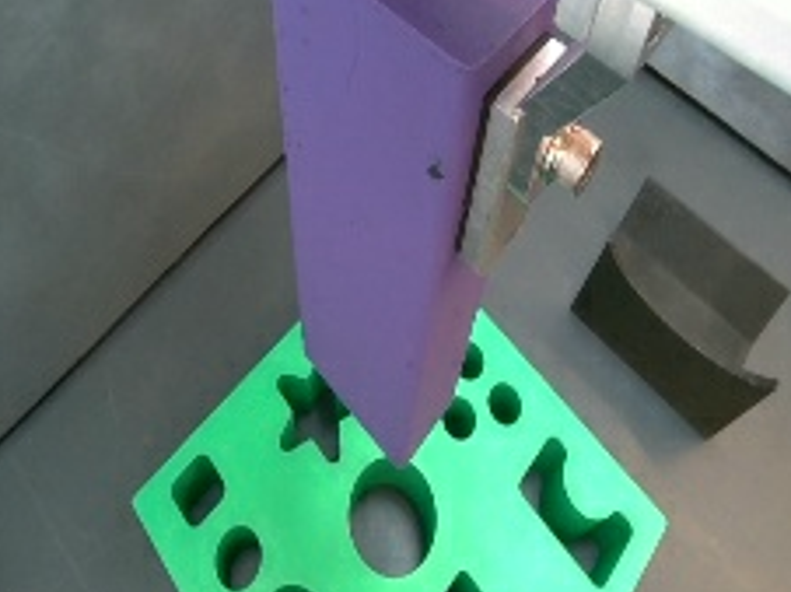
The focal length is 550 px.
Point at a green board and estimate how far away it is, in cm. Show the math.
Location: (253, 488)
Edge pixels: (134, 504), (652, 504)
Apparent span = 652 − 134 = 518 px
Physical span ≈ 30.8 cm
Depth = focal length × physical span ÷ apparent span = 550 × 30.8 ÷ 518 = 32.7 cm
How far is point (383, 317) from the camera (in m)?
0.175
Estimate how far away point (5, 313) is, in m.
0.370
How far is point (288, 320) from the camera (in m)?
0.426
